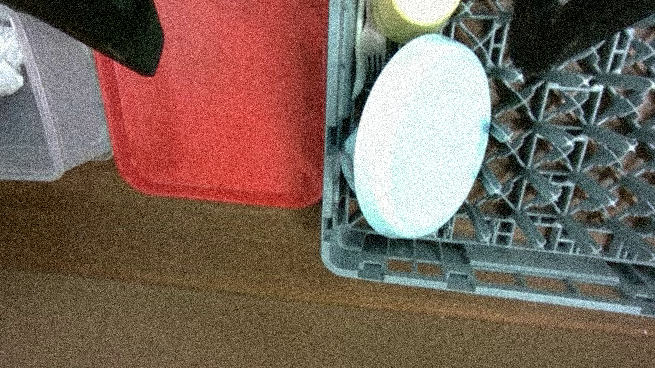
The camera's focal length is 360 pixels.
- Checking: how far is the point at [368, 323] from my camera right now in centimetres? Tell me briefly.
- Maybe 50.5 cm.
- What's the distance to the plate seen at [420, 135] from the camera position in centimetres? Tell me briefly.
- It's 29.5 cm away.
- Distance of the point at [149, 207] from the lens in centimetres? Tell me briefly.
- Its depth is about 53.5 cm.
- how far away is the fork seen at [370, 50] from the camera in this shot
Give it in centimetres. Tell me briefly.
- 37.2 cm.
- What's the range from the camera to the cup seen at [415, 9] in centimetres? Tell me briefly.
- About 28.0 cm.
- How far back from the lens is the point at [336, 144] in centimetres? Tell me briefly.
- 35.3 cm.
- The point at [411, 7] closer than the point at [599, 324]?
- yes
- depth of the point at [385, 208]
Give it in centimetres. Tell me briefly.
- It's about 29.0 cm away.
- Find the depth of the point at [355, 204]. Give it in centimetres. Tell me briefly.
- Around 45.0 cm.
